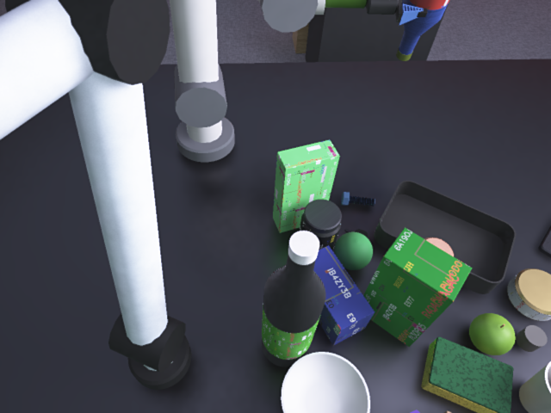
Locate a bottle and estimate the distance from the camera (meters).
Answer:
(293, 303), 0.461 meters

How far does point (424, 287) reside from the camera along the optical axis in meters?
0.53

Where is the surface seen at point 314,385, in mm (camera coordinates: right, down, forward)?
(58, 266, 607)

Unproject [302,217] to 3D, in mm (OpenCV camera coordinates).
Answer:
(46, 18, 690)

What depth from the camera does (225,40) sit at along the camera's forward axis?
8.528ft

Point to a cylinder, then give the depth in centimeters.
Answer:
[531, 338], 63.9 centimeters

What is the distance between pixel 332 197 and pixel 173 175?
330 mm

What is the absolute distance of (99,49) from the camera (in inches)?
9.47

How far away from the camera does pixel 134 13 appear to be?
0.818ft

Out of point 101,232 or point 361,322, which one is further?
point 101,232

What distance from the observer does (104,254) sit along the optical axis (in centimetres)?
72.6

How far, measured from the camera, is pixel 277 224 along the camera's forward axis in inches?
30.21

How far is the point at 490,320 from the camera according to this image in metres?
0.63

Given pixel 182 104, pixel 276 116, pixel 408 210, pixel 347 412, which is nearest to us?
pixel 347 412

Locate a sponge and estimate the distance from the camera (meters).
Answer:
[467, 378], 0.590 meters

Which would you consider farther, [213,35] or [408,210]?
[408,210]

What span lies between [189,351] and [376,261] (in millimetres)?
360

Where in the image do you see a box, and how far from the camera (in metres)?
(340, 299), 0.618 metres

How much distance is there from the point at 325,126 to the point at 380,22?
132.5cm

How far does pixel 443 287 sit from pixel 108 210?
40.7cm

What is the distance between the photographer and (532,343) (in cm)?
63.5
